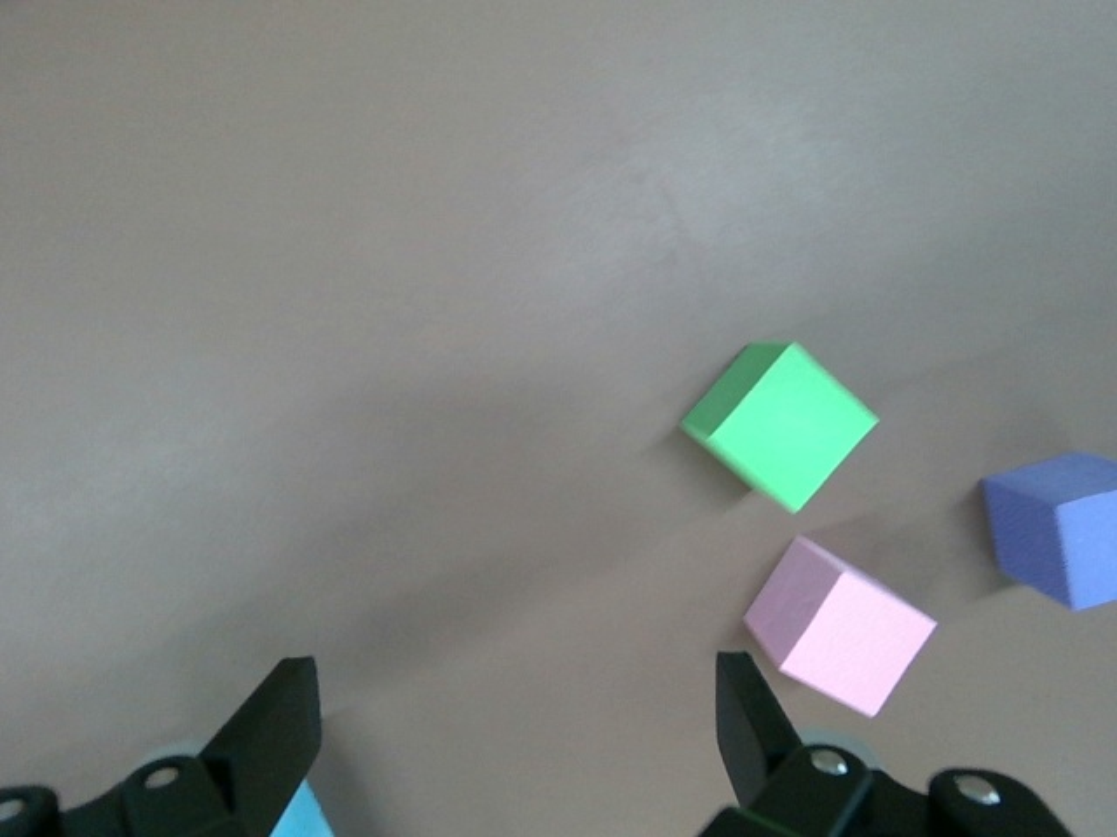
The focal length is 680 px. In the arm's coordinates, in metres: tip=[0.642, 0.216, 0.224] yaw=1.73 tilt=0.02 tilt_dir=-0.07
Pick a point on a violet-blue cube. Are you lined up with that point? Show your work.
Violet-blue cube: at (1056, 529)
Going straight down, the gripper lands at: (541, 471)
Offset right in the image: about 0.267 m
Offset up in the image: about -0.024 m
Image right, in the arm's axes = (cos(yaw), sin(yaw)) = (cos(1.73), sin(1.73)) = (-0.159, 0.987)
Image up, in the arm's axes = (-sin(yaw), cos(yaw)) = (-0.987, -0.159)
Move = offset right * image right + offset up * image up = 0.267 * (-0.159, 0.987) + (-0.024) * (-0.987, -0.159) = (-0.019, 0.267) m
New position = tip + move = (0.642, 0.216) + (-0.019, 0.267) = (0.623, 0.483) m
Distance to move = sqrt((-0.019)^2 + 0.267^2) = 0.268 m
Lined up (within 0.02 m)? 0.268 >= 0.02, so no
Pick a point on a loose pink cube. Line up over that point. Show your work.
Loose pink cube: at (842, 625)
Going straight down, the gripper lands at: (541, 471)
Offset right in the image: about 0.154 m
Offset up in the image: about -0.070 m
Image right, in the arm's axes = (cos(yaw), sin(yaw)) = (cos(1.73), sin(1.73)) = (-0.159, 0.987)
Image up, in the arm's axes = (-sin(yaw), cos(yaw)) = (-0.987, -0.159)
Move = offset right * image right + offset up * image up = 0.154 * (-0.159, 0.987) + (-0.070) * (-0.987, -0.159) = (0.045, 0.163) m
New position = tip + move = (0.642, 0.216) + (0.045, 0.163) = (0.687, 0.379) m
Distance to move = sqrt(0.045^2 + 0.163^2) = 0.169 m
Lined up before the move (within 0.02 m)? 0.169 >= 0.02, so no
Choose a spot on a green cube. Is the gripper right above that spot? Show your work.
Green cube: at (781, 424)
Going straight down, the gripper lands at: (541, 471)
Offset right in the image: about 0.119 m
Offset up in the image: about 0.034 m
Image right, in the arm's axes = (cos(yaw), sin(yaw)) = (cos(1.73), sin(1.73)) = (-0.159, 0.987)
Image up, in the arm's axes = (-sin(yaw), cos(yaw)) = (-0.987, -0.159)
Move = offset right * image right + offset up * image up = 0.119 * (-0.159, 0.987) + 0.034 * (-0.987, -0.159) = (-0.052, 0.112) m
New position = tip + move = (0.642, 0.216) + (-0.052, 0.112) = (0.590, 0.328) m
Distance to move = sqrt((-0.052)^2 + 0.112^2) = 0.123 m
Lined up (within 0.02 m)? 0.123 >= 0.02, so no
